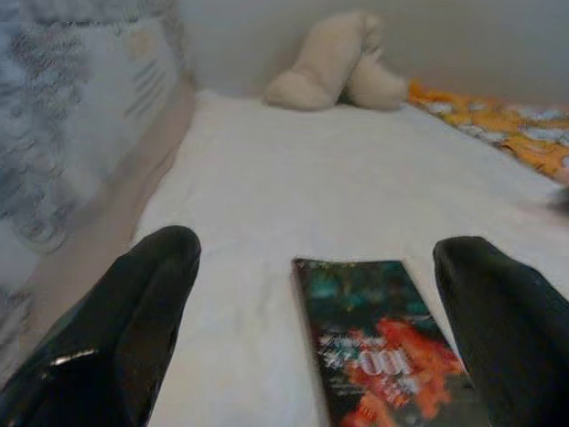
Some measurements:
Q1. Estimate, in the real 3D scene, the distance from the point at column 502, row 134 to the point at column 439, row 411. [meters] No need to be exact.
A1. 0.95 m

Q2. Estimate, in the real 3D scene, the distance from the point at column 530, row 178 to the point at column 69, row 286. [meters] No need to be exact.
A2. 0.85 m

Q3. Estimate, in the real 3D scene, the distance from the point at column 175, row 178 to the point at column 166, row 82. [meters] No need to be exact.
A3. 0.36 m

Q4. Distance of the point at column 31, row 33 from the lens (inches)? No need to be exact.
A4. 14 in

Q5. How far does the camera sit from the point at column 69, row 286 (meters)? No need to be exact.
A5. 0.34 m

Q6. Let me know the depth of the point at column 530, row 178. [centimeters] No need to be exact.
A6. 78 cm

